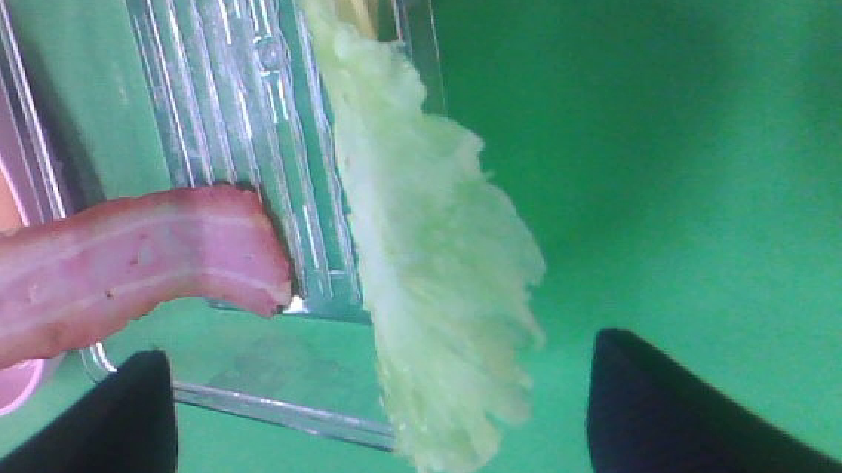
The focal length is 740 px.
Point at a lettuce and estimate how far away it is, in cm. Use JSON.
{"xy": [448, 257], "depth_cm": 14.8}
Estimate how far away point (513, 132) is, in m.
0.205
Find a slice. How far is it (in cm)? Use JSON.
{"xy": [0, 301], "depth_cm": 22.9}
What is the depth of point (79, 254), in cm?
24.7
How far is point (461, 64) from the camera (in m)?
0.207
